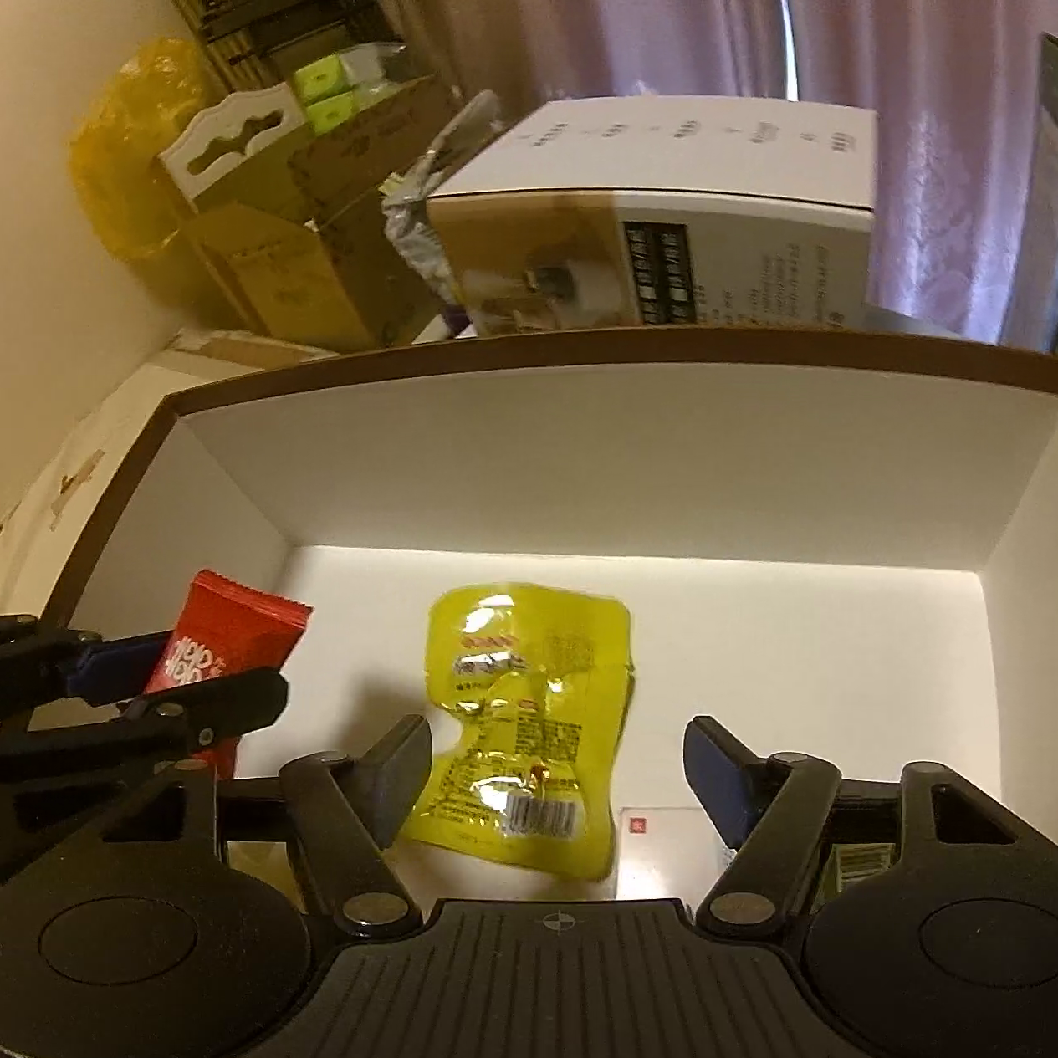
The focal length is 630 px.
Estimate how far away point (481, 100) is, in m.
0.726
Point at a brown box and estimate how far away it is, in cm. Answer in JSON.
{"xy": [329, 284], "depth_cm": 82.5}
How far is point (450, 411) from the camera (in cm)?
20.8
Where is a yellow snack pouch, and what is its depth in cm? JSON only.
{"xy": [534, 670], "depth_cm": 22.8}
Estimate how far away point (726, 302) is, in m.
0.218
